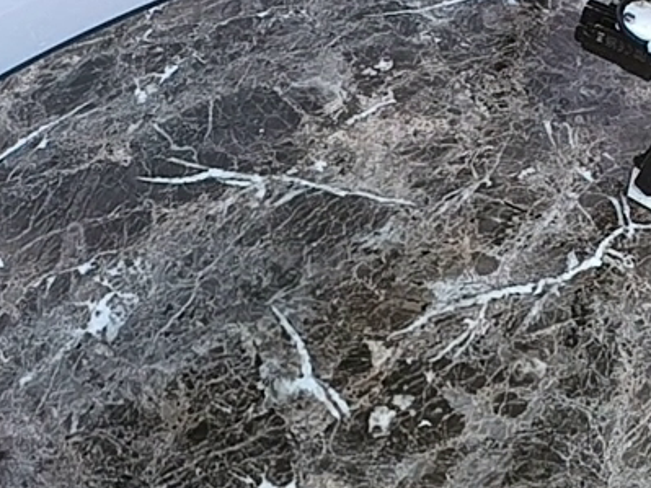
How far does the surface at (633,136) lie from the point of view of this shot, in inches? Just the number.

15

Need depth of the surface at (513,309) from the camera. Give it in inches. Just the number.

12

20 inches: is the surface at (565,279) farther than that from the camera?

No

